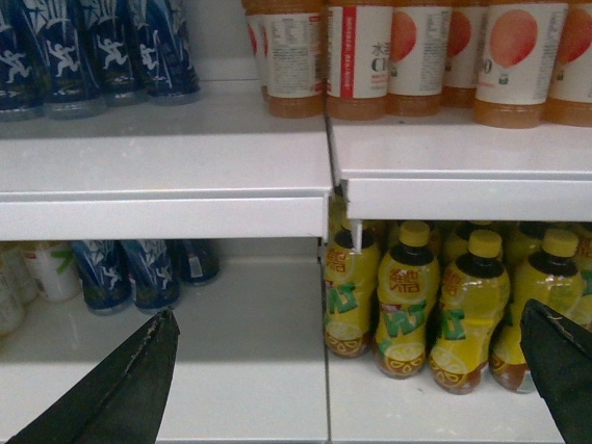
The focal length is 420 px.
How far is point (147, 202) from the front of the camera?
0.302m

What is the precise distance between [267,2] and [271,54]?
4.9cm

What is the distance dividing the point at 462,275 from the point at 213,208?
266 mm

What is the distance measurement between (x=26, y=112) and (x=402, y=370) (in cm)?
54.4

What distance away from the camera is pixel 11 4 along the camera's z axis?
1.524 feet

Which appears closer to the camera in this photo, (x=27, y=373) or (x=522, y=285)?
(x=522, y=285)

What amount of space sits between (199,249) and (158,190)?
375mm

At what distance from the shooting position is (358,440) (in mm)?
442

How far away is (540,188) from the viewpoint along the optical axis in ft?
0.936

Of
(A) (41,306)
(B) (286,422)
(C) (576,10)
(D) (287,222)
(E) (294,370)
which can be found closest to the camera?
(D) (287,222)

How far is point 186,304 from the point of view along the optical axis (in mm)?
661

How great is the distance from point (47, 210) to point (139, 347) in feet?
0.890

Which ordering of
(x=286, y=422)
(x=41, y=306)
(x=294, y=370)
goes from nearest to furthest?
(x=286, y=422), (x=294, y=370), (x=41, y=306)

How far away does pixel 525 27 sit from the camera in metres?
0.350

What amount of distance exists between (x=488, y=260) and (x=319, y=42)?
11.20 inches

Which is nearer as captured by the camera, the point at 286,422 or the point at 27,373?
the point at 286,422

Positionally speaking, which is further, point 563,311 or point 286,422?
point 286,422

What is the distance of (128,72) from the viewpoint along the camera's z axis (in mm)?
542

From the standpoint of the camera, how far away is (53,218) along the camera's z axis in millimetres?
309

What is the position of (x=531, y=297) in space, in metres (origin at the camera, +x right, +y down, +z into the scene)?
(0.243, 0.079, 0.421)

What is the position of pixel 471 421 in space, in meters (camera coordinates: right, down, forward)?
(0.197, 0.224, 0.454)

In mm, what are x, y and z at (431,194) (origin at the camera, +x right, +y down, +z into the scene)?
(95, -19, 291)

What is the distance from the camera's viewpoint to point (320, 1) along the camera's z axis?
0.424 metres
